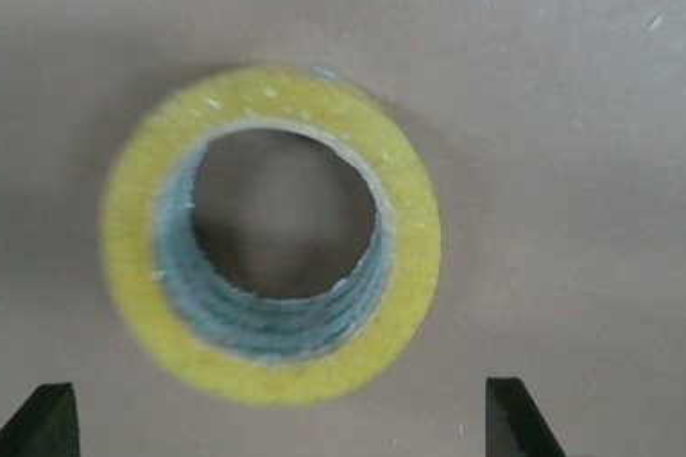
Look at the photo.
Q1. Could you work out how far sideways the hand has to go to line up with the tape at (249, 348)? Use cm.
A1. 1.6 centimeters left

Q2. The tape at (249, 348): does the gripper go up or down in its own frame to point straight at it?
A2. down

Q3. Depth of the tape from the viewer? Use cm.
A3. about 24.0 centimeters

